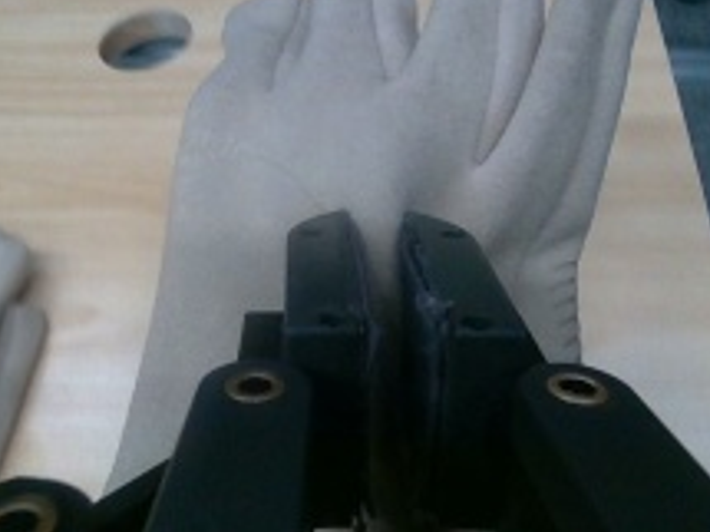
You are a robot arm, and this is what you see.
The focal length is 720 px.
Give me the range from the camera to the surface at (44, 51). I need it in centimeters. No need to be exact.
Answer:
Its depth is about 37 cm.
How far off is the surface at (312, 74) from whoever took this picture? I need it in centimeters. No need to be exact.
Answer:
The camera is 12 cm from the surface at (312, 74).
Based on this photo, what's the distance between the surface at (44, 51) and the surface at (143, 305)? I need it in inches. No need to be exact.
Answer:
My estimate is 7 in.
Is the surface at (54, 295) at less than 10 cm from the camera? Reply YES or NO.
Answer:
NO
